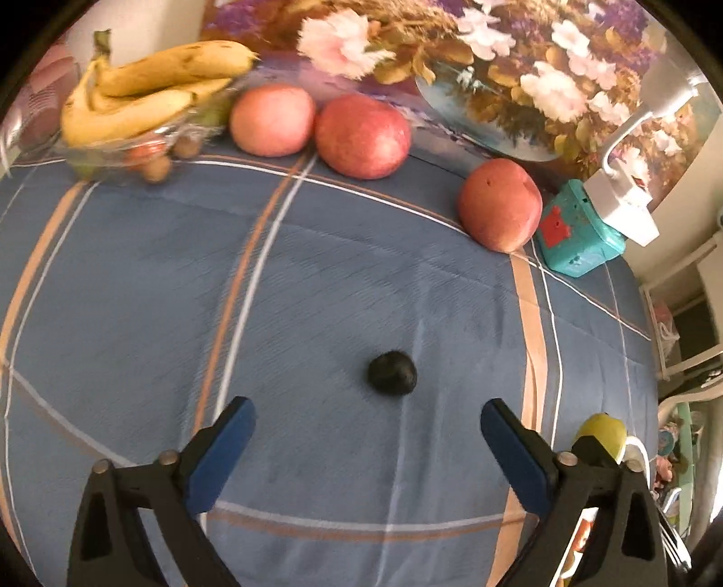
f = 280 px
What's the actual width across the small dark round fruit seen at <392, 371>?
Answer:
2.7 cm.
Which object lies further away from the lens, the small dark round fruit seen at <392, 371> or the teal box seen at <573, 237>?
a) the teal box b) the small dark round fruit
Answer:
a) the teal box
